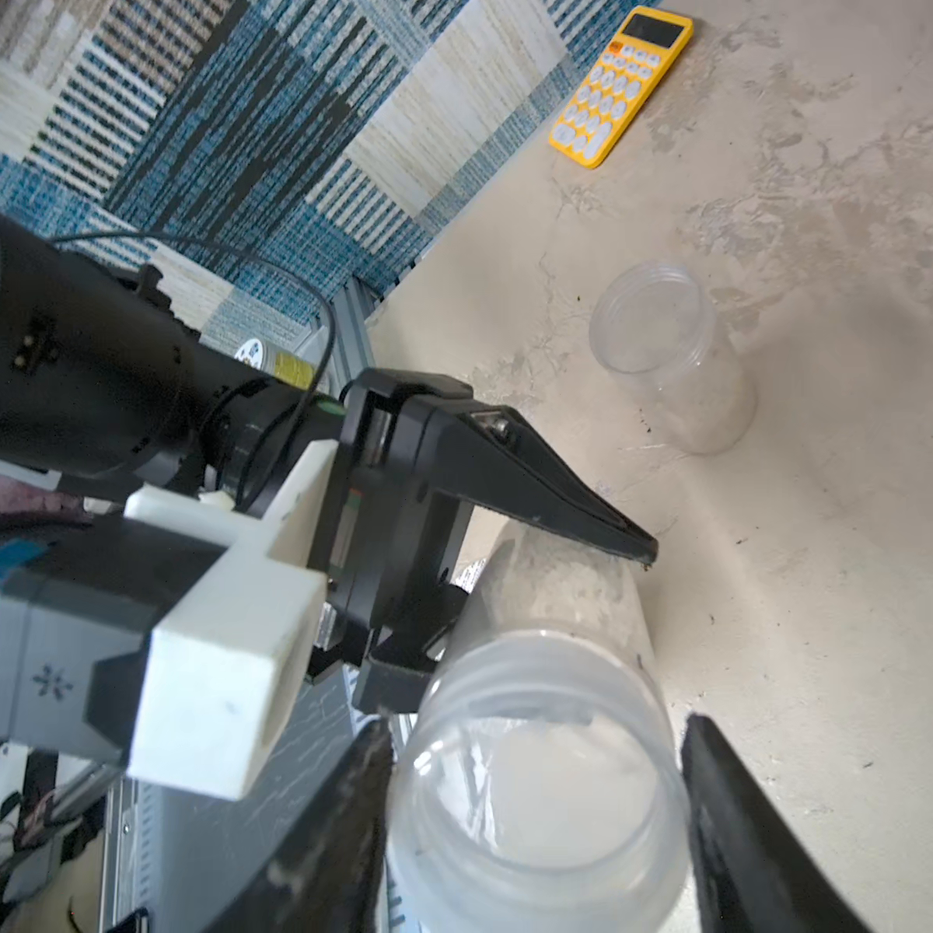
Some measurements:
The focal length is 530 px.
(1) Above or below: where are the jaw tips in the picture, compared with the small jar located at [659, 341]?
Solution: Below
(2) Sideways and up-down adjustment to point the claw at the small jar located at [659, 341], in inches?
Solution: Right by 2.4 in / up by 0.8 in
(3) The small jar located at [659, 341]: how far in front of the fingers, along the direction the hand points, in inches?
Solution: 8.0 in
